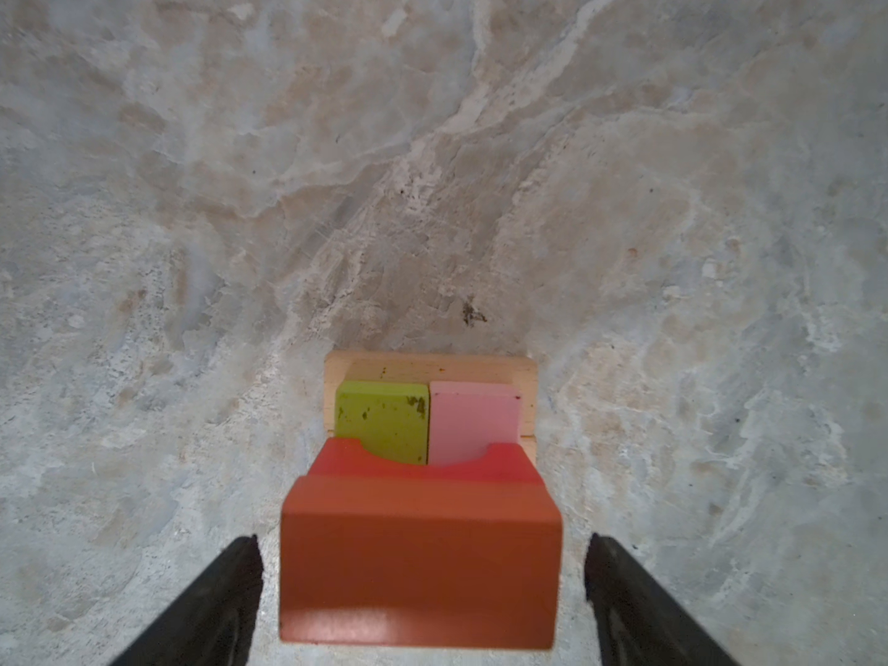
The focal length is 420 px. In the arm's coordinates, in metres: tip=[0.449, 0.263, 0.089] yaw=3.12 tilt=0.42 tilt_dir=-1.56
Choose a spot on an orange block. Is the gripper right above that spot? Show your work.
Orange block: pixel (421, 560)
Where the gripper would land: (417, 561)
Offset right in the image ≈ 0.001 m
Offset up in the image ≈ 0.003 m
Image right, in the arm's axes = (cos(yaw), sin(yaw)) = (cos(3.12), sin(3.12)) = (-1.000, 0.022)
Image up, in the arm's axes = (-sin(yaw), cos(yaw)) = (-0.022, -1.000)
Move = offset right × image right + offset up × image up = 0.001 × (-1.000, 0.022) + 0.003 × (-0.022, -1.000) = (-0.001, -0.003) m
Target = tip + move = (0.449, 0.263) + (-0.001, -0.003) = (0.448, 0.260) m
Distance to move = √((-0.001)² + (-0.003)²) = 0.003 m
Lined up (within 0.02 m)? 0.003 < 0.02, so yes
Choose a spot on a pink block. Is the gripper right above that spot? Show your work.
Pink block: pixel (475, 422)
Where the gripper would land: (417, 561)
Offset right in the image ≈ 0.018 m
Offset up in the image ≈ 0.019 m
Image right, in the arm's axes = (cos(yaw), sin(yaw)) = (cos(3.12), sin(3.12)) = (-1.000, 0.022)
Image up, in the arm's axes = (-sin(yaw), cos(yaw)) = (-0.022, -1.000)
Move = offset right × image right + offset up × image up = 0.018 × (-1.000, 0.022) + 0.019 × (-0.022, -1.000) = (-0.018, -0.019) m
Target = tip + move = (0.449, 0.263) + (-0.018, -0.019) = (0.431, 0.244) m
Distance to move = √((-0.018)² + (-0.019)²) = 0.026 m
Lined up (within 0.02 m)? 0.026 ≥ 0.02, so no
